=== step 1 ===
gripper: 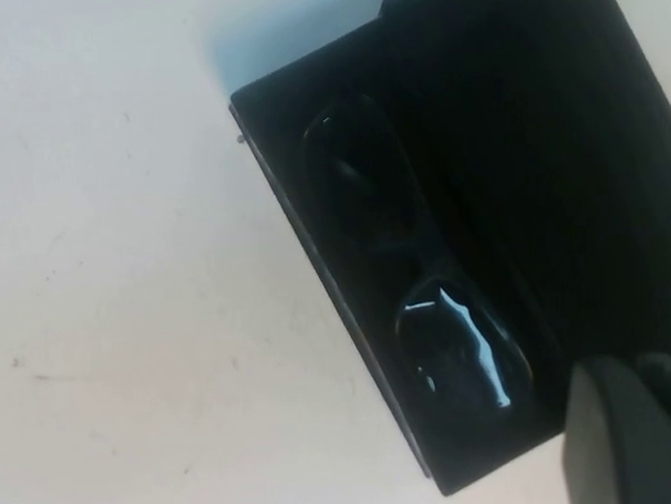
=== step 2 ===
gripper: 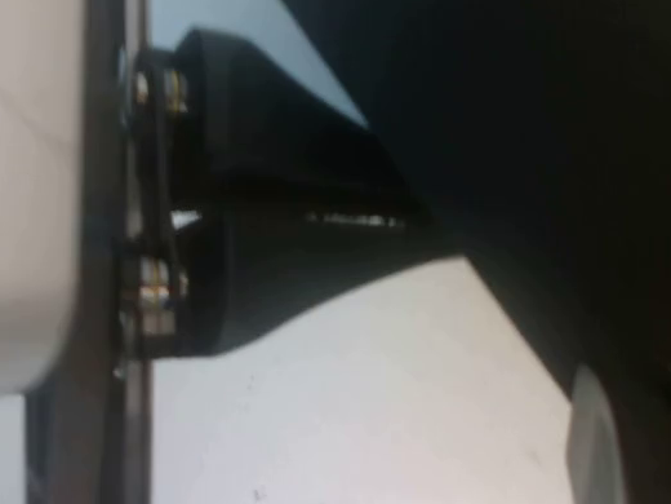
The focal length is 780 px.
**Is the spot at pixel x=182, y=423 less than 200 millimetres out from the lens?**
no

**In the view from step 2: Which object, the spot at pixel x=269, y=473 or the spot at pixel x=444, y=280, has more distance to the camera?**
The farther one is the spot at pixel x=269, y=473.

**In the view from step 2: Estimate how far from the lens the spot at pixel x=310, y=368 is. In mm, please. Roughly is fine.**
Depth: 243 millimetres.

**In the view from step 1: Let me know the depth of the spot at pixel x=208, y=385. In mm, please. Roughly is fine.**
The spot at pixel x=208, y=385 sits about 334 millimetres away.

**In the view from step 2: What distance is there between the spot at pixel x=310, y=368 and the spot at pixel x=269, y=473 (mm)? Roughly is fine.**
I'd say 43 millimetres.

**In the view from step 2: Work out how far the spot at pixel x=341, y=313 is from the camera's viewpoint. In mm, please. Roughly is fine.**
234 millimetres or so.

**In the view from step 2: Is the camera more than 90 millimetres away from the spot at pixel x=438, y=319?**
yes

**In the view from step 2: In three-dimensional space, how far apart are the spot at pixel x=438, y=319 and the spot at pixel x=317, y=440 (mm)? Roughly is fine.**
About 60 millimetres.

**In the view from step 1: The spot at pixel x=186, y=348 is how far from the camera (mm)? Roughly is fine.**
Estimated at 334 millimetres.

